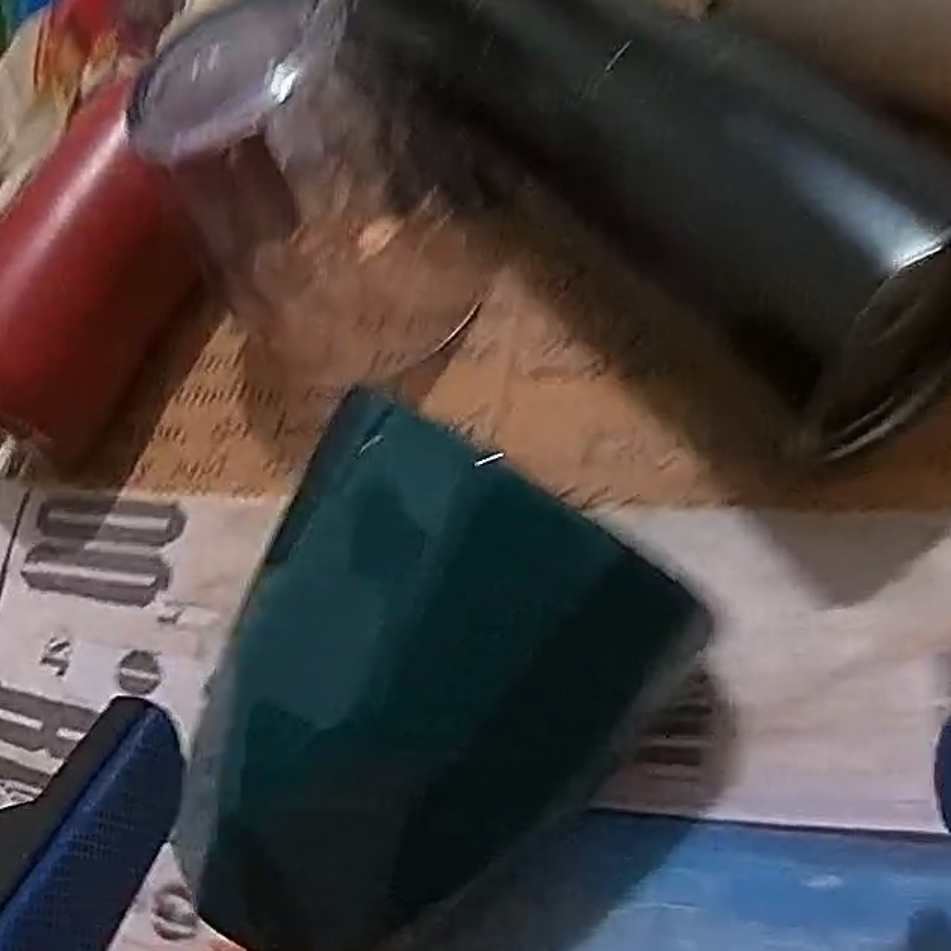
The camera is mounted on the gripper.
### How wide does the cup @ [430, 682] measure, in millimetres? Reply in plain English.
A gripper closing on the cup @ [430, 682] needs an opening of about 58 mm.

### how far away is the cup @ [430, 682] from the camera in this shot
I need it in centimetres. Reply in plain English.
The cup @ [430, 682] is at a depth of 12.1 cm.

